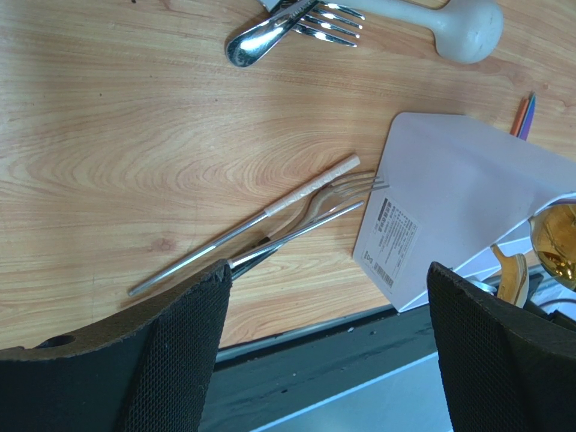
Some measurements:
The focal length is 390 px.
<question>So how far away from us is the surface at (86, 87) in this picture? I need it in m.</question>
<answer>0.196 meters</answer>
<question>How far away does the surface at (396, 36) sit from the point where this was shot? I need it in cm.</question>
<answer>25.4 centimeters</answer>
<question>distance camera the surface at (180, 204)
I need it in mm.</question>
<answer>252 millimeters</answer>
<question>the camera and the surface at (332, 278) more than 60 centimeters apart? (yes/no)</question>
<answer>No</answer>
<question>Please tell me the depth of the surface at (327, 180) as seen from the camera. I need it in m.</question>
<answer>0.288 meters</answer>
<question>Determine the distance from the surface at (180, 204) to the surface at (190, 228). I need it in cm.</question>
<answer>2.0 centimeters</answer>
